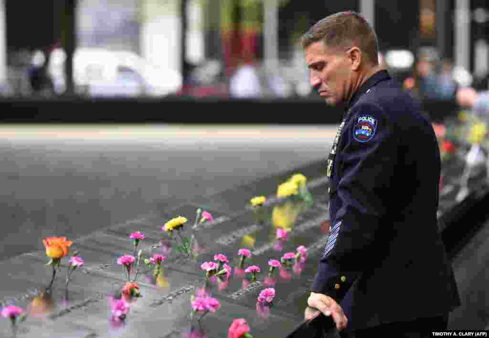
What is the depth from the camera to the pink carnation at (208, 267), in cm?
662.1
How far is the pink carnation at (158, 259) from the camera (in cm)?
688.3
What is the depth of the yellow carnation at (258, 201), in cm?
919.5
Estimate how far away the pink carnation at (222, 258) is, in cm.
675.4
